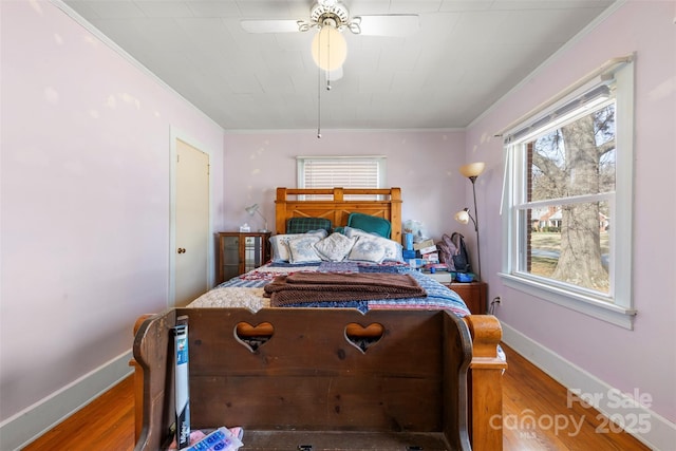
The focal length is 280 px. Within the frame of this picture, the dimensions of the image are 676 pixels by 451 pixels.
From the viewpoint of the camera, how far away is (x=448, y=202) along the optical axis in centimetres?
366

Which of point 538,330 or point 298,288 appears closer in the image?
point 298,288

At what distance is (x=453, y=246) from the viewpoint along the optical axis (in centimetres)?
342

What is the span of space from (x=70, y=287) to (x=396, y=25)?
2.45 meters

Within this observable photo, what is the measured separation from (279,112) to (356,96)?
3.10 feet

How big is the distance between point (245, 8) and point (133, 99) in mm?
1229

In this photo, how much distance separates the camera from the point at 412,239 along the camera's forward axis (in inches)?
137

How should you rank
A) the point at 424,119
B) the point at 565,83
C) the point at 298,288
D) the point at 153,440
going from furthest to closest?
the point at 424,119, the point at 565,83, the point at 298,288, the point at 153,440

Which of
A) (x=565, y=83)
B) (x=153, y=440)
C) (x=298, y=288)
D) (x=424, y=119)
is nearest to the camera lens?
(x=153, y=440)

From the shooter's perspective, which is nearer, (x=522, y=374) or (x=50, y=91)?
(x=50, y=91)

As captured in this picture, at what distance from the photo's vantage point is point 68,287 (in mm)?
1677

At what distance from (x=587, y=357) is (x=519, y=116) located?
2.02 metres

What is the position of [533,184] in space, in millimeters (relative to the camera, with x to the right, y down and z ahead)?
(1780, -374, 2520)

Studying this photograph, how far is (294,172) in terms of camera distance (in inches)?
148

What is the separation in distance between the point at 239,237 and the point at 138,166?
1.39 meters

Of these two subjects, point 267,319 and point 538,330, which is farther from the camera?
point 538,330

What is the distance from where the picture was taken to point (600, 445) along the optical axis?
4.71 feet

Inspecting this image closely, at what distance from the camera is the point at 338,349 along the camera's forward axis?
0.92 metres

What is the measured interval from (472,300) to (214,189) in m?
3.41

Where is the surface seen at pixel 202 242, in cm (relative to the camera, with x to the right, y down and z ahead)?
(-160, 20, 327)

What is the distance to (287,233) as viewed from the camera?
3.39 metres

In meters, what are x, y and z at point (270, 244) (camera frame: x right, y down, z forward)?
(-0.78, 0.22, 3.23)

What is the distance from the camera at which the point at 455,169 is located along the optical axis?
3.66 metres
